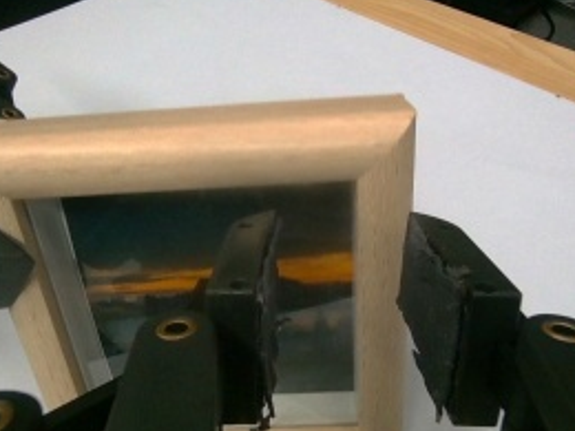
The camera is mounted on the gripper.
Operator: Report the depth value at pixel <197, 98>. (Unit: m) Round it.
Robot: 0.34 meters
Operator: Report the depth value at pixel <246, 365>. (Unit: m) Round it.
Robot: 0.07 meters
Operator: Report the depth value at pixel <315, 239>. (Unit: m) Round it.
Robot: 0.11 meters
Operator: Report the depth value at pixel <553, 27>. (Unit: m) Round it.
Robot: 1.52 meters
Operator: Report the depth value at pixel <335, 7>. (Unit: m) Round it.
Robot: 0.41 meters
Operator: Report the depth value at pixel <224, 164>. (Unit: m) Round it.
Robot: 0.10 meters
